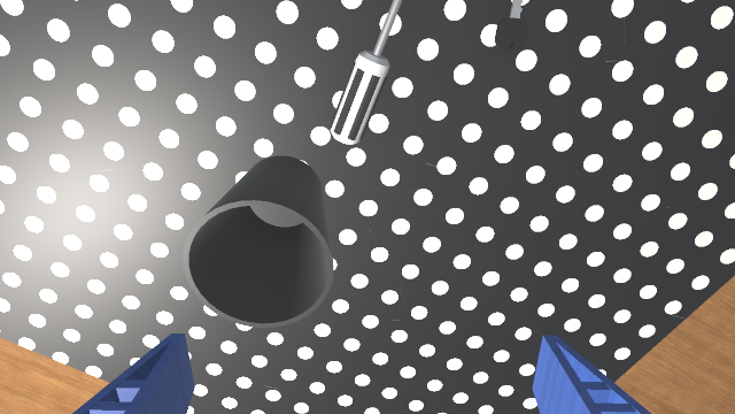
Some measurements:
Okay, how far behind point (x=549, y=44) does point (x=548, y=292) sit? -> Approx. 8.1 centimeters.
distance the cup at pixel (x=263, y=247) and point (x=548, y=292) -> Approx. 22.1 centimeters.
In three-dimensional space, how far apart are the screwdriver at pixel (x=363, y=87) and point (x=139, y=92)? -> Approx. 14.4 centimeters.
